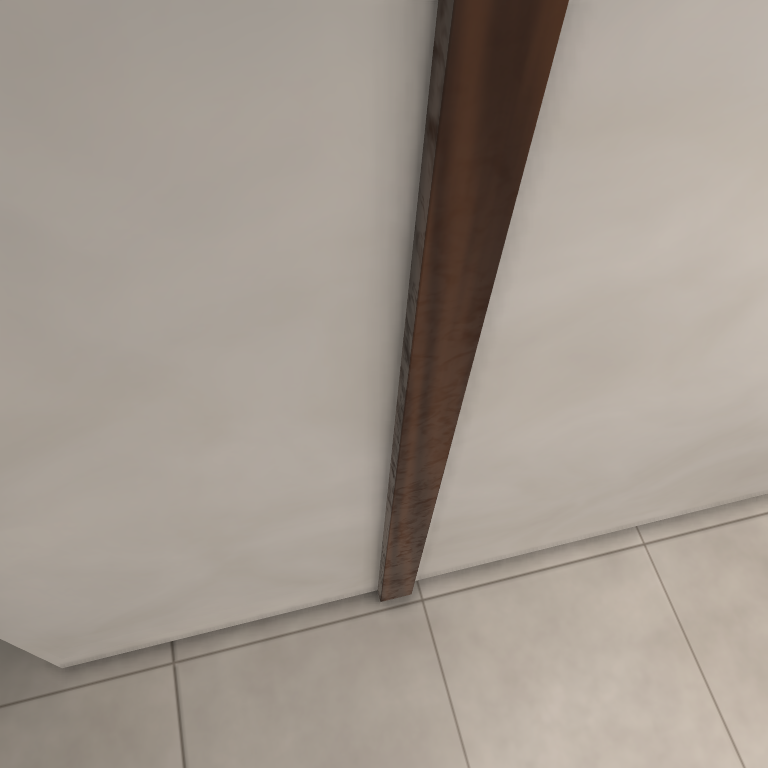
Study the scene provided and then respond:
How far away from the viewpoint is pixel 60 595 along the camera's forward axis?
4.077ft

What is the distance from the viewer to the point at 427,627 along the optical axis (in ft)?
5.654

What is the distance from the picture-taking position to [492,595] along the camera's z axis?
1.768 metres

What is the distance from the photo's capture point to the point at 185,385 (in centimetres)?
78.7

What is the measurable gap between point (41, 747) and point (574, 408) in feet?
4.490

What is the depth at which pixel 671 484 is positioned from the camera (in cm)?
161.6

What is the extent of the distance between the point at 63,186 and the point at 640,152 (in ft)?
1.606

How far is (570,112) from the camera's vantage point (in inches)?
23.15

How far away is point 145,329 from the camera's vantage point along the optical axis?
0.688 metres

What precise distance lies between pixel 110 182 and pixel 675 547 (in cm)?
172.3

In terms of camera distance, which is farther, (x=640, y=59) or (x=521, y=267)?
(x=521, y=267)

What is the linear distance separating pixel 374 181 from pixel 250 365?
0.276 meters

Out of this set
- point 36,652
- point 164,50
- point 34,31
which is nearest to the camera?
point 34,31

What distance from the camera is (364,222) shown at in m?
0.638

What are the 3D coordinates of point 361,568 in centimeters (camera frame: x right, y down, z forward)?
(-4.9, 40.4, 156.6)

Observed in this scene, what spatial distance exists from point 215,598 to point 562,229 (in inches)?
43.62

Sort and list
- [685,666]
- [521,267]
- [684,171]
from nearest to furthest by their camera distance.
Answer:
[684,171]
[521,267]
[685,666]

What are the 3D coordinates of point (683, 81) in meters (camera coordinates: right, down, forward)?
(0.247, -0.250, 0.590)

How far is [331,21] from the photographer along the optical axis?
0.468m

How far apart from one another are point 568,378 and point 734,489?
3.409ft

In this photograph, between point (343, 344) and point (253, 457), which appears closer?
point (343, 344)

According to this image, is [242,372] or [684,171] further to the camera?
[242,372]

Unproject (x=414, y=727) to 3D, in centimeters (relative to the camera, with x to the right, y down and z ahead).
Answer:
(6.9, 77.4, 161.1)
